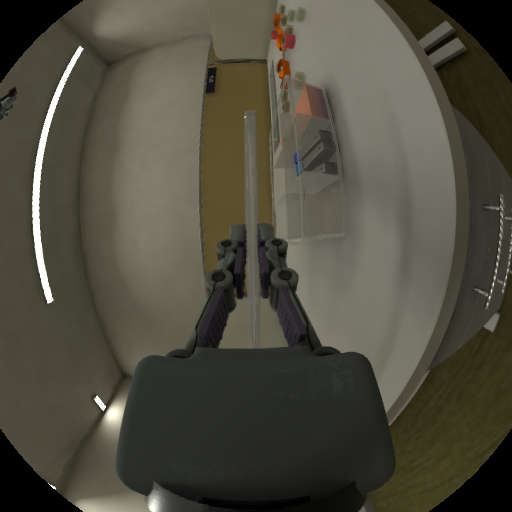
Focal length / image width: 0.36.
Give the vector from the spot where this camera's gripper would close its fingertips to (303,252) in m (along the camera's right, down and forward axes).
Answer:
(0.102, -0.001, 0.239)

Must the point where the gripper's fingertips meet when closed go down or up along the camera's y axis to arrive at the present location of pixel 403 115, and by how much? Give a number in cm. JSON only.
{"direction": "up", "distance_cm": 9.9}

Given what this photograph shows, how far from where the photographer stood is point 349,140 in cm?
16.4

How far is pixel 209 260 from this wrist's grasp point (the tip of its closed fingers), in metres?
0.682

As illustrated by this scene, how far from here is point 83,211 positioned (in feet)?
4.403

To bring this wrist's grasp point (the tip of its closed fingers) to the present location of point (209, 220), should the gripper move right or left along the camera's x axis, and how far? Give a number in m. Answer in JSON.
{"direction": "left", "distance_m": 0.193}

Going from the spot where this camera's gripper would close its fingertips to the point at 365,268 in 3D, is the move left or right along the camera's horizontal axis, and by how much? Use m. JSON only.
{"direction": "right", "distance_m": 0.113}

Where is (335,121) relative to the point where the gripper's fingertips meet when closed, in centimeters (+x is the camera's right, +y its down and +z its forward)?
(10.6, -16.8, 4.2)

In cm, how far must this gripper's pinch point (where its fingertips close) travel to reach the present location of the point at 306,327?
8.1

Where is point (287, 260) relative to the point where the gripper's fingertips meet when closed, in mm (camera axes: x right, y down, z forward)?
(95, 20, 396)

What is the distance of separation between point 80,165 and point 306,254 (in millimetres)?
2412

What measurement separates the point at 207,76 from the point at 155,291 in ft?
5.630

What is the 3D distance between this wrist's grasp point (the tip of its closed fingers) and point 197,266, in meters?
1.486

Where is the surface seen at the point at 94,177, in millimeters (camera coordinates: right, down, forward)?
(-1667, -810, 1283)

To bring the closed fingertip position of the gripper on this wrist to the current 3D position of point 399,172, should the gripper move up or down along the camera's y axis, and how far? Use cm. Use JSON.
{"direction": "up", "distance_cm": 5.8}

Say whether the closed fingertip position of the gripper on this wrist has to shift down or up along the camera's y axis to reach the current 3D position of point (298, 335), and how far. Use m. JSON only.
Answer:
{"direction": "down", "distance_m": 0.039}

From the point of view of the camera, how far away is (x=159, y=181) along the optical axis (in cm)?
136.5

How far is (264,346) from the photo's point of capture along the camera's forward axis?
471 mm

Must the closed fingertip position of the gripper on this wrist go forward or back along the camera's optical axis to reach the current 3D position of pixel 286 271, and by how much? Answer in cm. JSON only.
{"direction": "back", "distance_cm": 4.2}

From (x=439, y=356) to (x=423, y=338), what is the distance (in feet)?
0.764
